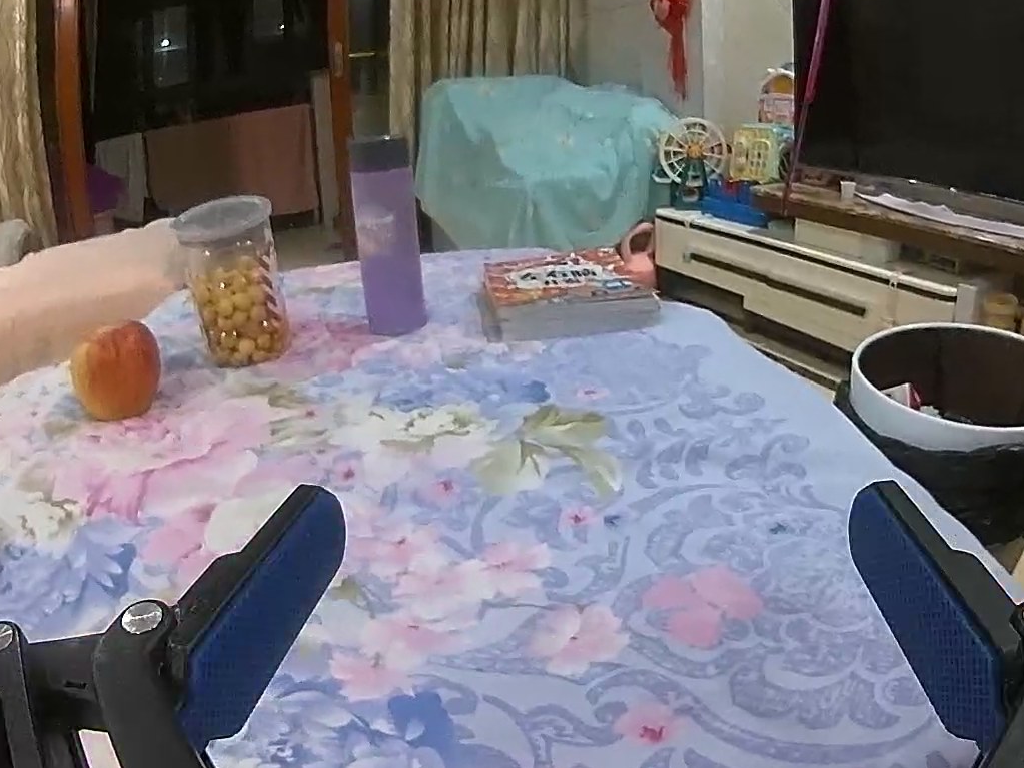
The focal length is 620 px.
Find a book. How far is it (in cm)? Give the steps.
Location: (546, 296)
Endpoints: (482, 302), (645, 287)
Size in the image = √((645 - 482)² + (302 - 287)²) = 164 px
True size ≈ 16.0 cm
Depth = focal length · true size / size in the image = 620 · 16.0 / 164 = 60.5 cm
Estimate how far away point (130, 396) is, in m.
0.404
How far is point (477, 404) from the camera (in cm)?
44.3
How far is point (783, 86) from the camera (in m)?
1.886
